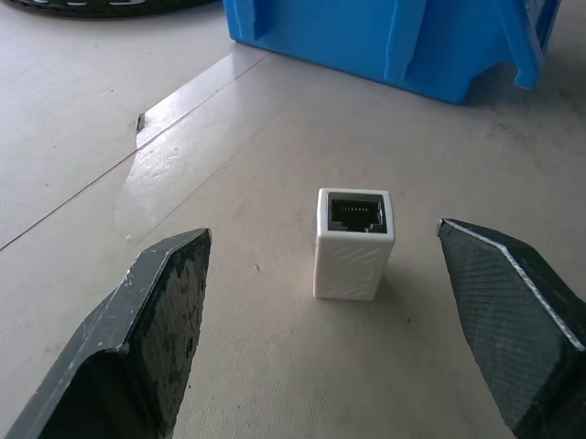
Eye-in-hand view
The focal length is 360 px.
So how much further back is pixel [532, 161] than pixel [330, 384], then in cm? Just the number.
5.8
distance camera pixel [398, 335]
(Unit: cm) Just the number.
11.5
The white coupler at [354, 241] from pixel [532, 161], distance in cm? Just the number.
11.9
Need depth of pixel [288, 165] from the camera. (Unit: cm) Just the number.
17.2
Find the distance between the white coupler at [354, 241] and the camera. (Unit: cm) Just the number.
9.9
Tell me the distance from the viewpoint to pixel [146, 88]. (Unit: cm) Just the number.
22.4
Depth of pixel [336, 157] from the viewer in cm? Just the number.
17.6
